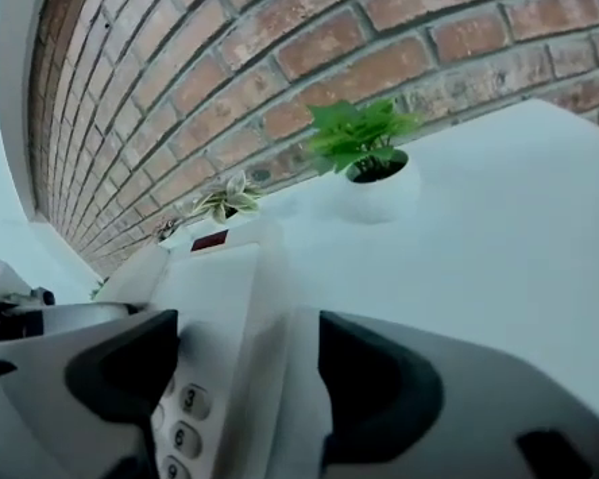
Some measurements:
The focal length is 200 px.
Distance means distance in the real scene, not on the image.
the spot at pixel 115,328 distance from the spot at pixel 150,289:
9.2 cm
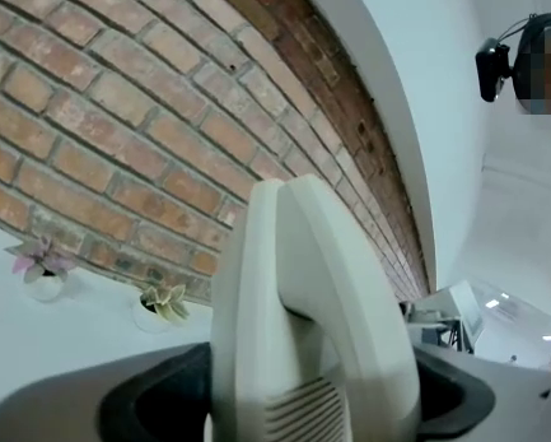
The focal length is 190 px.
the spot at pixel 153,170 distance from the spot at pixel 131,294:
21.7 cm
